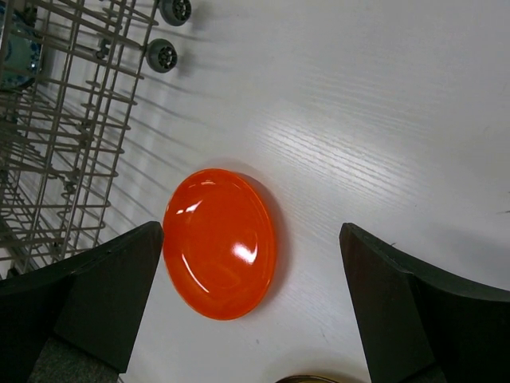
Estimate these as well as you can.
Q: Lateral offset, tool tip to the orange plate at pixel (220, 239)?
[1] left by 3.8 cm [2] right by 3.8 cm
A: 1
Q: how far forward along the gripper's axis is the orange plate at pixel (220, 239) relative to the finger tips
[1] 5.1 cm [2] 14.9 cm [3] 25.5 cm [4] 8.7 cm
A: 4
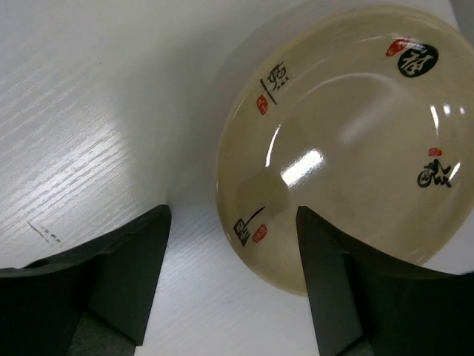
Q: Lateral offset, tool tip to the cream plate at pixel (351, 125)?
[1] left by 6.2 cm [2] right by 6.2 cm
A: 2
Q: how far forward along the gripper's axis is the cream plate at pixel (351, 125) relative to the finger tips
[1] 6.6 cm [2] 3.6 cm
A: 2
